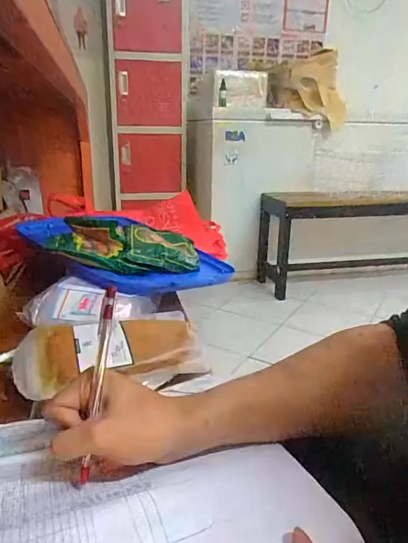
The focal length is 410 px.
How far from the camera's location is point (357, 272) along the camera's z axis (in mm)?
2167

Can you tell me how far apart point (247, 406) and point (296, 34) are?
105.87 inches

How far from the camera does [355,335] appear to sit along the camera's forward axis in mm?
386

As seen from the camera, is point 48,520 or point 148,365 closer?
point 48,520

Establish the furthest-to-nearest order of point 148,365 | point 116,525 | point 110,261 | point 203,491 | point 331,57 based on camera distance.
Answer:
1. point 331,57
2. point 110,261
3. point 148,365
4. point 203,491
5. point 116,525

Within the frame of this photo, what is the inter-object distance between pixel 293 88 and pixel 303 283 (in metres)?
0.980

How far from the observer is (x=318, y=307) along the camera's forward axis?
185.8 centimetres

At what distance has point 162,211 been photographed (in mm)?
1055

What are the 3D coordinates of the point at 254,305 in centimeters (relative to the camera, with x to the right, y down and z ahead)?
(23.1, 15.7, 187.6)

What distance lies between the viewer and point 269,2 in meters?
2.398

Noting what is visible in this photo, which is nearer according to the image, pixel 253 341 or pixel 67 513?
pixel 67 513

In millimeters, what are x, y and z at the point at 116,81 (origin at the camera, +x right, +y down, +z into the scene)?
(-466, -1013, 2198)

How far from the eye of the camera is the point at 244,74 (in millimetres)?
2095

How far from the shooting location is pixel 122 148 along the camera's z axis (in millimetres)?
2119

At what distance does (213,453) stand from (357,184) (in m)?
2.013

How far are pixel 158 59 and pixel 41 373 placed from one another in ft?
6.574

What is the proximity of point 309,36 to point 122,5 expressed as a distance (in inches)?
45.02

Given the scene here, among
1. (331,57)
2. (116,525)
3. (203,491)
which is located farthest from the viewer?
(331,57)

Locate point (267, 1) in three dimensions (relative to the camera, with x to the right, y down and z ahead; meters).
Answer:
(0.372, -1.572, 2.396)

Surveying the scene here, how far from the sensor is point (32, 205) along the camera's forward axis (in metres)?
1.446

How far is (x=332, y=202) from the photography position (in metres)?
1.893

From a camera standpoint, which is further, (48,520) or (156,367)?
(156,367)

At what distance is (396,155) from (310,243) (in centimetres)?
63.4
